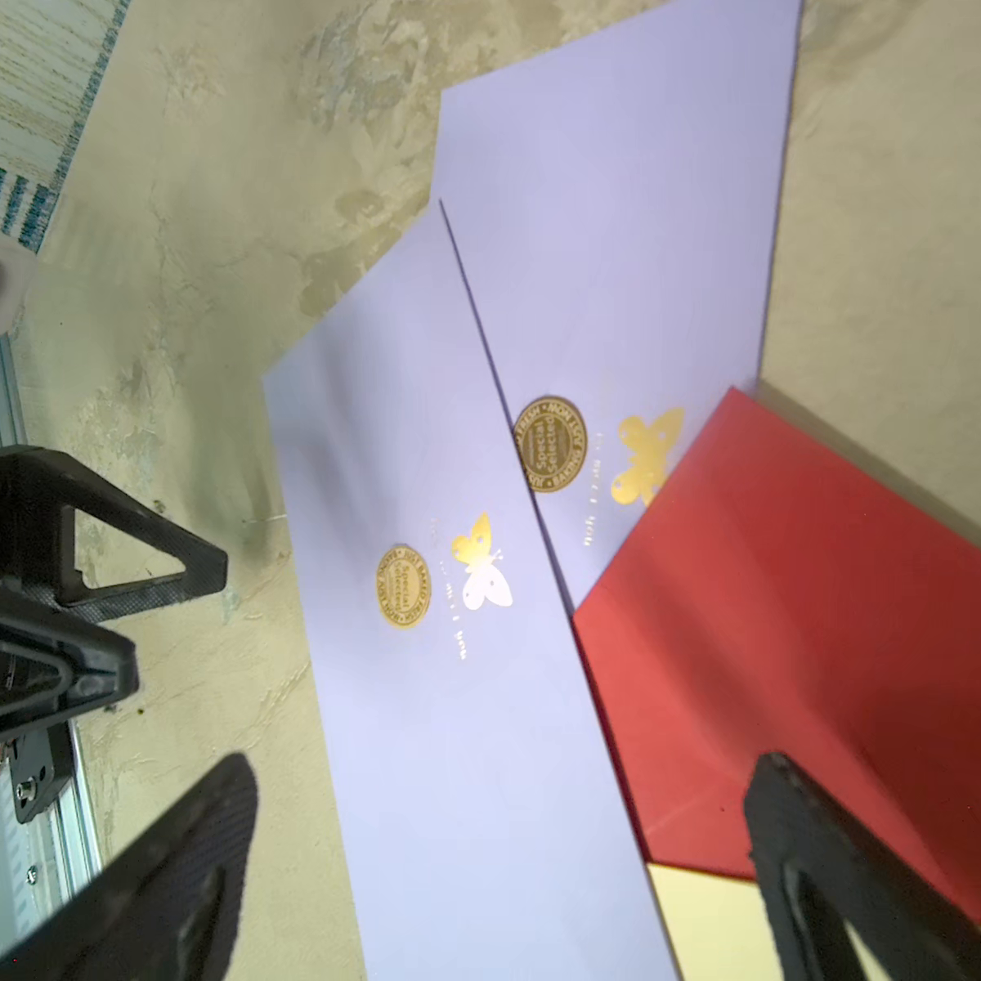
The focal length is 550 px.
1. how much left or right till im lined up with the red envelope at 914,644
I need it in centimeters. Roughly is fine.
8 cm to the right
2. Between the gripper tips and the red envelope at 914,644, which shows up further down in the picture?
the gripper tips
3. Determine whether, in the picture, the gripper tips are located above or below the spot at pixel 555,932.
above
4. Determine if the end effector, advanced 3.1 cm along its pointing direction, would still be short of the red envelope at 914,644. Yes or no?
no
